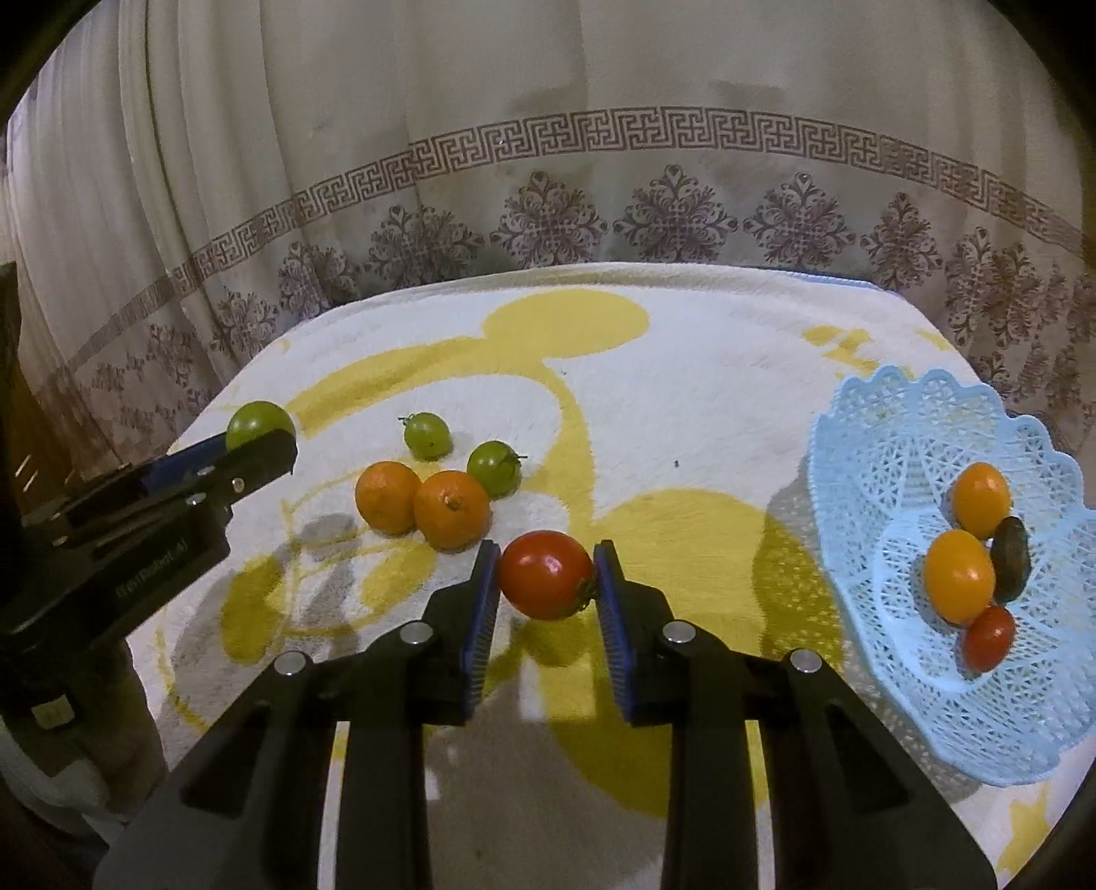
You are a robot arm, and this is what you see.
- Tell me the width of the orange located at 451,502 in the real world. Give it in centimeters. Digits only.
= 3.9
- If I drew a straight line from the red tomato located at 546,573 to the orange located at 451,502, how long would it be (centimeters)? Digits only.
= 9.5
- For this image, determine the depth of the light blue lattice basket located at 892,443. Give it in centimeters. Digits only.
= 16.9
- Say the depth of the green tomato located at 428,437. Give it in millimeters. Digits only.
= 254
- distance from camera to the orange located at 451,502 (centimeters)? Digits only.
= 19.7
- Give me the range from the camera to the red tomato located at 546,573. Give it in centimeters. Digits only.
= 11.5
